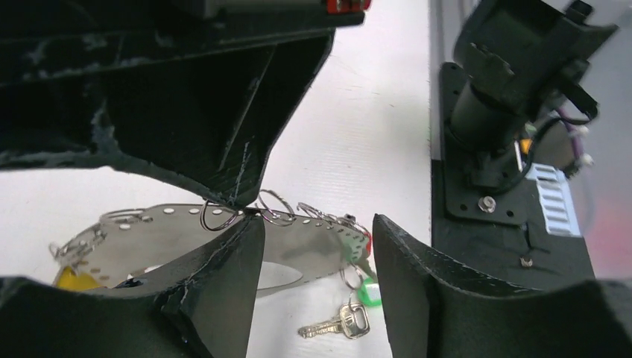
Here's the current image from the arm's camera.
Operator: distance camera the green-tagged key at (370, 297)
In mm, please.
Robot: 250 mm.
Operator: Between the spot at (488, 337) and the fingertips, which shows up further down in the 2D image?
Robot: The spot at (488, 337).
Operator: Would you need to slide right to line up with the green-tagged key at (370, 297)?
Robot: yes
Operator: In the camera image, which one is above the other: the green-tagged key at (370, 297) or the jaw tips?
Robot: The jaw tips.
